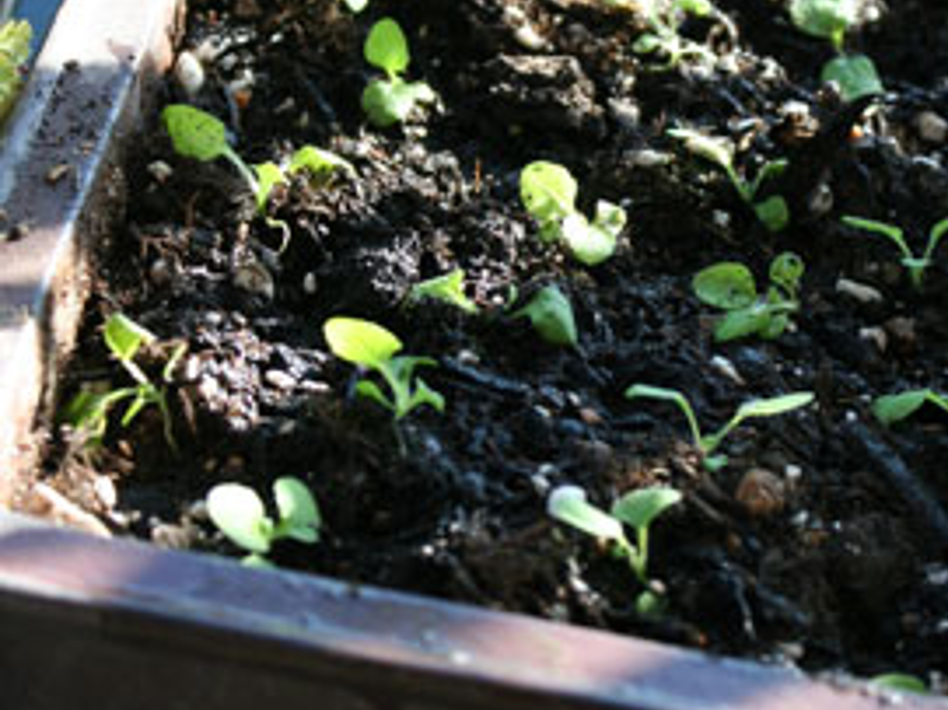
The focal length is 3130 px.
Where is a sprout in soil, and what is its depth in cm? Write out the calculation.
Position in the image: (732, 421)
Edges: (624, 393), (813, 400)
Apparent span = sqrt((813 - 624)^2 + (400 - 393)^2) = 189 px
Real span: about 3.0 cm
Depth = focal length * real span / apparent span = 3130 * 3.0 / 189 = 49.7 cm
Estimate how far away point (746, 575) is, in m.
0.483
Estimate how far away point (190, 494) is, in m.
0.493
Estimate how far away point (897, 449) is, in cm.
51.5
